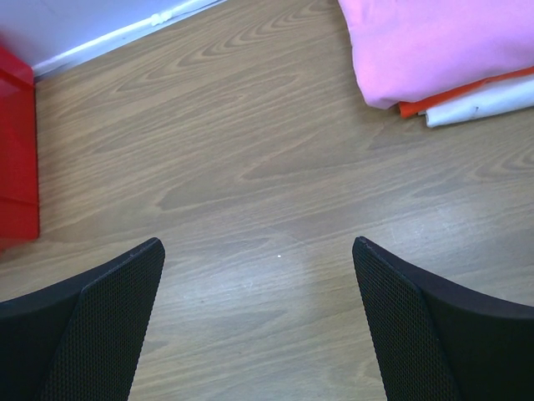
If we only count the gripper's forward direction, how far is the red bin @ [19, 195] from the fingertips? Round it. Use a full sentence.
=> Counting only the direction the gripper points, the red bin @ [19, 195] is ahead of the jaw tips by 18 cm.
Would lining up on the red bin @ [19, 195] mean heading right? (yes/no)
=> No.
